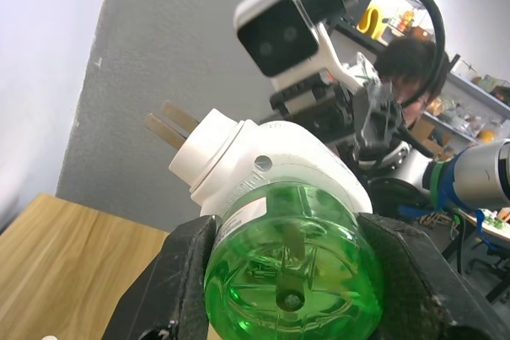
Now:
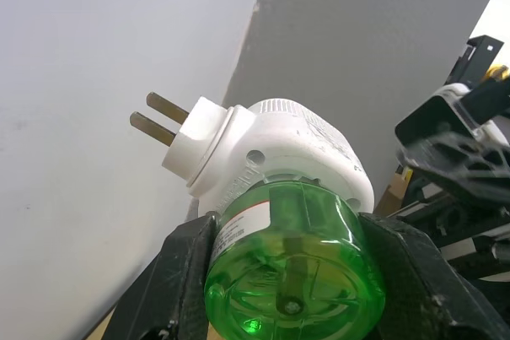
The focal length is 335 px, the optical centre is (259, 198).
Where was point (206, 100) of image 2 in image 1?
moved
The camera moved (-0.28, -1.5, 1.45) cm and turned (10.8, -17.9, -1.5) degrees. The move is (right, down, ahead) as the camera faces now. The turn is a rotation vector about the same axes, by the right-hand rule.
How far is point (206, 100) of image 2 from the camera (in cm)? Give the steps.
In image 1: it moved, so can't triangulate
Estimated depth ≈ 11.3 cm
